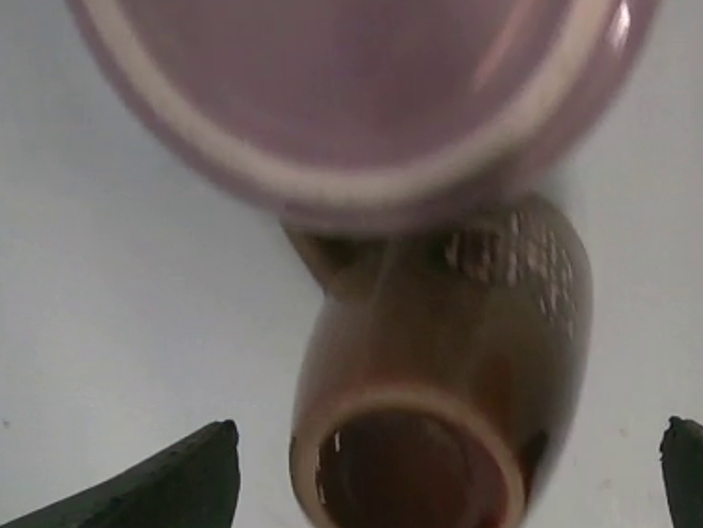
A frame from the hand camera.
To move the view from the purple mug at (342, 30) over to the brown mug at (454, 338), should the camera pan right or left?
right
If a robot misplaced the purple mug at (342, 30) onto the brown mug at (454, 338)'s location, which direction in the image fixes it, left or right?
left
